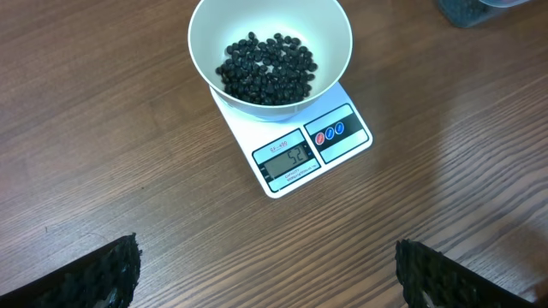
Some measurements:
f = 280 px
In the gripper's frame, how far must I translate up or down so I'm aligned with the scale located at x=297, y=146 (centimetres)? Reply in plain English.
The gripper's vertical error to the scale located at x=297, y=146, expressed in its own frame, is 6.7 cm down.

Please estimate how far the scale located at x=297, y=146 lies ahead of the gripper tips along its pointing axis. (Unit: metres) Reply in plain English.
In the gripper's forward direction, the gap from the tips to the scale located at x=297, y=146 measures 0.235 m.

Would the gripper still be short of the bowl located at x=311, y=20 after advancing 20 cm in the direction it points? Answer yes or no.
yes

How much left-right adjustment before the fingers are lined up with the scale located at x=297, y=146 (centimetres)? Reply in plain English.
With respect to the gripper tips, the lateral displacement of the scale located at x=297, y=146 is 2.7 cm right.

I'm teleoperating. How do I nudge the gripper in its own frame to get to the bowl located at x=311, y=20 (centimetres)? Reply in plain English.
The fingertips will meet the bowl located at x=311, y=20 after a gripper-frame move of 4.3 cm right, 7.0 cm up and 30.0 cm forward.

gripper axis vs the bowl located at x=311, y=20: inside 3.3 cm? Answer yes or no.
no

